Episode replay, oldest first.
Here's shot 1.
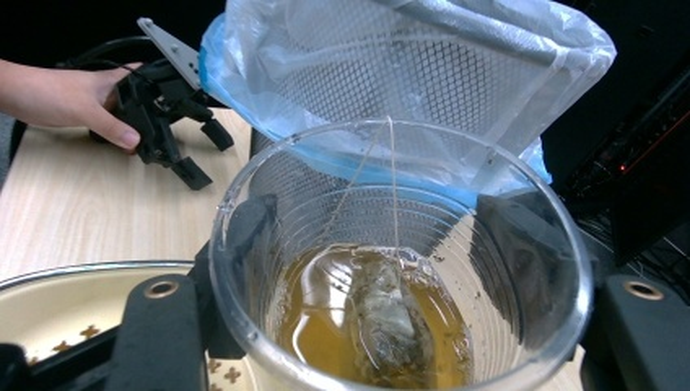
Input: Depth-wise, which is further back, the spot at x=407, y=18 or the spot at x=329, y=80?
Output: spot at x=329, y=80
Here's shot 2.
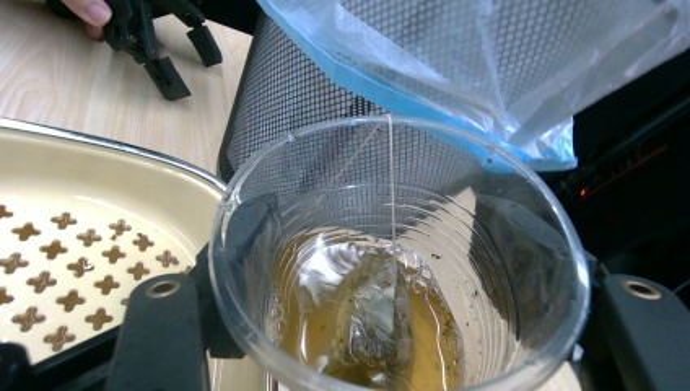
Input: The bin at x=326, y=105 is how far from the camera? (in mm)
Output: 192
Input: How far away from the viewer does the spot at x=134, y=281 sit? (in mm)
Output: 133
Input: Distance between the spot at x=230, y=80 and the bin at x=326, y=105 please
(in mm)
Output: 252
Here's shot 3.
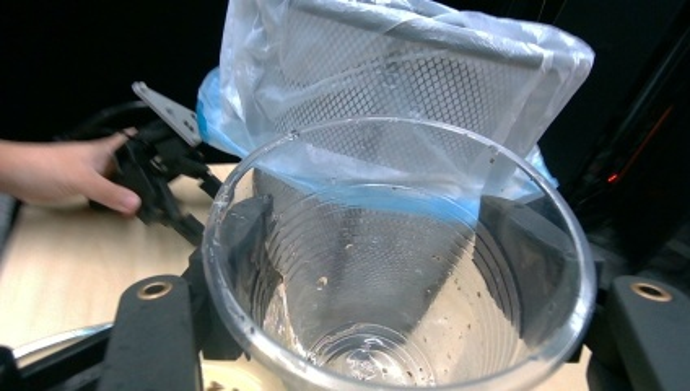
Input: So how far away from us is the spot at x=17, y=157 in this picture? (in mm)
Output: 315
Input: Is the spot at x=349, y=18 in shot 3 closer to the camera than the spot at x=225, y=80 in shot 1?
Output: yes
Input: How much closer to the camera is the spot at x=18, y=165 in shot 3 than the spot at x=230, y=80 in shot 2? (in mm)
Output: 83
